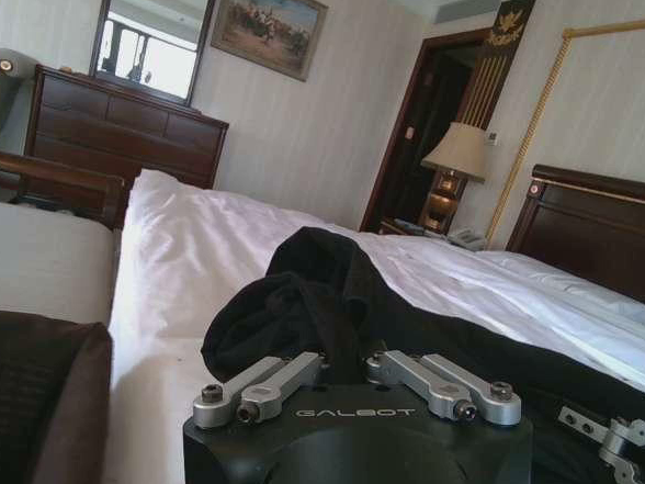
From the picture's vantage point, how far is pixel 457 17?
3.529m

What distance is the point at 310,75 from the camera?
11.882ft

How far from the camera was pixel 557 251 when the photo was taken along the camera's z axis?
2.344 meters

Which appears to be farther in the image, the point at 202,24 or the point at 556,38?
the point at 202,24

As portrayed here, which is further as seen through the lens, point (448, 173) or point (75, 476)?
point (448, 173)

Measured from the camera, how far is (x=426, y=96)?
12.714 feet

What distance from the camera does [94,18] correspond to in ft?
9.577

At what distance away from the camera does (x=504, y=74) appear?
2945 millimetres

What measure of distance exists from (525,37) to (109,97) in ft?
8.857

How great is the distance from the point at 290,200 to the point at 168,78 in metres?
1.380

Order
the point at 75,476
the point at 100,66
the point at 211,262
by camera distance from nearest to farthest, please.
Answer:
the point at 75,476 < the point at 211,262 < the point at 100,66

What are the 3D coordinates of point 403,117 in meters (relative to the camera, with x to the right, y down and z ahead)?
(0.722, -1.110, 3.898)

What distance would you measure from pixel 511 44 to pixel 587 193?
4.174 feet

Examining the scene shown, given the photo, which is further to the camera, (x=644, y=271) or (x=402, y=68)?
(x=402, y=68)

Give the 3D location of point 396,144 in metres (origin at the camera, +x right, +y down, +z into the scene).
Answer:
(0.671, -0.883, 3.940)

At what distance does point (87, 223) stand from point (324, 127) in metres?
2.702

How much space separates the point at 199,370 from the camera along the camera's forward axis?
425 millimetres

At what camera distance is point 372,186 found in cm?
415.4

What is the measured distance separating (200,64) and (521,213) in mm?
2473

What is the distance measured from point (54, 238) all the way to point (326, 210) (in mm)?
2982

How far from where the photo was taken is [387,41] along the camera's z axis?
377.9 cm

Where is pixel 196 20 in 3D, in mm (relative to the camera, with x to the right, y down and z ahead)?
(-911, -1607, 3138)

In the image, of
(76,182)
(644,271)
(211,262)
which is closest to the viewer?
(211,262)
